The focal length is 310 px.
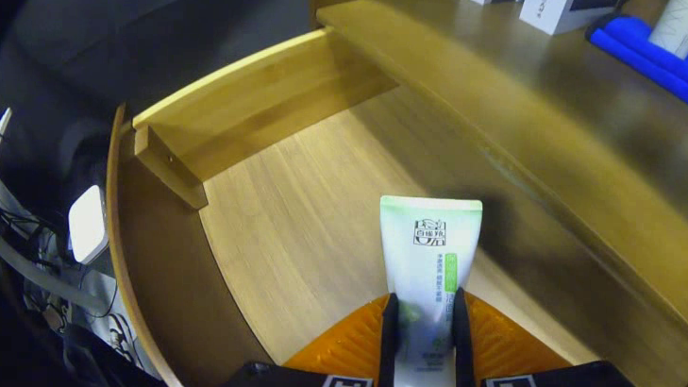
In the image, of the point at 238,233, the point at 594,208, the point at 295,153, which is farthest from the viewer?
the point at 295,153

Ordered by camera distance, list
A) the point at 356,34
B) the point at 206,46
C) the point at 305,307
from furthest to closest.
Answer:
the point at 206,46, the point at 305,307, the point at 356,34

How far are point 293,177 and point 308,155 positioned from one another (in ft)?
0.091

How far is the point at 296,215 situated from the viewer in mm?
245

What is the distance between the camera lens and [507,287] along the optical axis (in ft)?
0.613

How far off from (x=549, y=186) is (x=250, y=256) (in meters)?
0.213

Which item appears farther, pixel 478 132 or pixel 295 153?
pixel 295 153

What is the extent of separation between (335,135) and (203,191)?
140mm

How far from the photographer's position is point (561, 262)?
0.185 metres

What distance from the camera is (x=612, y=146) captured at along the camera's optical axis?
10.7cm

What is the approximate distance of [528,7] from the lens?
169 millimetres

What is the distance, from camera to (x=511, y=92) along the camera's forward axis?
135 mm

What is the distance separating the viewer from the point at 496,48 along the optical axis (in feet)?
0.524

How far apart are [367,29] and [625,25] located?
0.219 m

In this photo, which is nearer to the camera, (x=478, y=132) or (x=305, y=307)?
(x=478, y=132)

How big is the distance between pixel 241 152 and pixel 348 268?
154 mm

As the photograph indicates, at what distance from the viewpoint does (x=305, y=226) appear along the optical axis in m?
0.240

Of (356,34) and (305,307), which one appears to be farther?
(305,307)

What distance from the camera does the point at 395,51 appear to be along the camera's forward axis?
166 mm

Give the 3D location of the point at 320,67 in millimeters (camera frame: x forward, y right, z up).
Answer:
(240, -25, 118)

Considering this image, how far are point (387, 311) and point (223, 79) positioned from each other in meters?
0.207

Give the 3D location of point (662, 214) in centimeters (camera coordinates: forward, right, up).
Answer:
(8.3, 13.8, -1.5)

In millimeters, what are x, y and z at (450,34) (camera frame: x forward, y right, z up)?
(173, 65, 123)
